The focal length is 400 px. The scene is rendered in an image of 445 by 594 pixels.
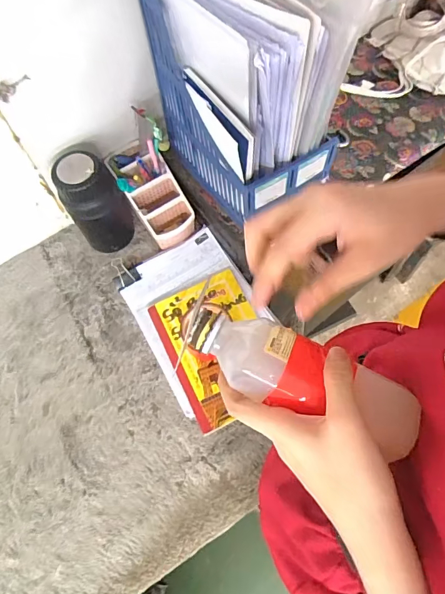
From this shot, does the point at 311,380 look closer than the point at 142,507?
Yes

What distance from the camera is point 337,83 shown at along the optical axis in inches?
20.53

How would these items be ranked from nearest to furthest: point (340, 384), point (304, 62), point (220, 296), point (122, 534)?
point (340, 384) → point (304, 62) → point (122, 534) → point (220, 296)

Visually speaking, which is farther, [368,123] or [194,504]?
[368,123]

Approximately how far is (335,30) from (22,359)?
0.69 m

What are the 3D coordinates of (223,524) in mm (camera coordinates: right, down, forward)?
(1, 344, 602)

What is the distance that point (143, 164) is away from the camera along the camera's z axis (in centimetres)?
73.3

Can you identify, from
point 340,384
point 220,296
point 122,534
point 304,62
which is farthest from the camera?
point 220,296

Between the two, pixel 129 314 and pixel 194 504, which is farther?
pixel 129 314

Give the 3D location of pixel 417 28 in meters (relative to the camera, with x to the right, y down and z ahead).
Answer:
(0.401, -0.551, 0.815)

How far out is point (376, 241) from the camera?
0.25 meters

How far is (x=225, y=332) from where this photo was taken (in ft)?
0.98

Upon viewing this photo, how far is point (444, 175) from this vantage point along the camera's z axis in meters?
0.30

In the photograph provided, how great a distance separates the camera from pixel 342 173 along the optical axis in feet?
2.42

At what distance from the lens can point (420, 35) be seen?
0.82 m

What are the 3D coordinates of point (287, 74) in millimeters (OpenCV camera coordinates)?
(78, -267, 475)

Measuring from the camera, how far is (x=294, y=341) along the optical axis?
11.32 inches

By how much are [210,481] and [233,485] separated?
0.120 ft

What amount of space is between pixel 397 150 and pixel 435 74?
0.595 ft

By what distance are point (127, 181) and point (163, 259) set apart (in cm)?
15.8

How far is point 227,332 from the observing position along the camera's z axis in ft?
0.98

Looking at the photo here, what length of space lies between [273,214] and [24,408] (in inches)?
23.91

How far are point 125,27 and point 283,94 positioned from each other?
286 millimetres
